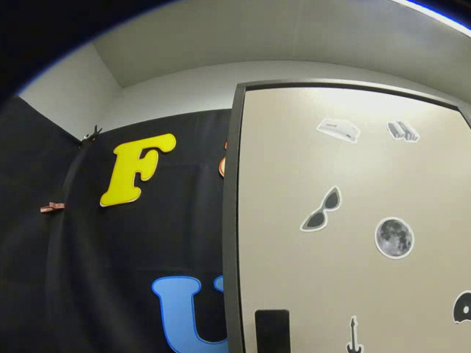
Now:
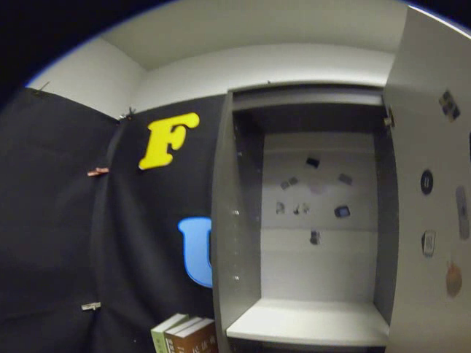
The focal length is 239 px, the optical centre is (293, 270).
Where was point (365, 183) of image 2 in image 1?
hidden
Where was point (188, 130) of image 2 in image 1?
[162, 155]
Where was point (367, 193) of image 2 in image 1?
hidden
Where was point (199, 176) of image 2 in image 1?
[178, 217]
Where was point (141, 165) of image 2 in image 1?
[103, 200]
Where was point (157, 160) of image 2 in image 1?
[123, 195]
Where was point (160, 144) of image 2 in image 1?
[127, 173]
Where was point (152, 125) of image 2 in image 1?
[118, 149]
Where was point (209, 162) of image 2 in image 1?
[186, 200]
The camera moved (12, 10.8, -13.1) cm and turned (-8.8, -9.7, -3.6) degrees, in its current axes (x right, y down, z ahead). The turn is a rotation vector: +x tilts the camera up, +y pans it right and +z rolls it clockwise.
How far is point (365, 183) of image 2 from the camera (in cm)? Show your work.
In image 1: hidden, so can't triangulate
Estimated depth ~ 65.5 cm
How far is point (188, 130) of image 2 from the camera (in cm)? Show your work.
In image 1: (162, 155)
Lens distortion: too large to triangulate
Estimated depth ~ 74.7 cm
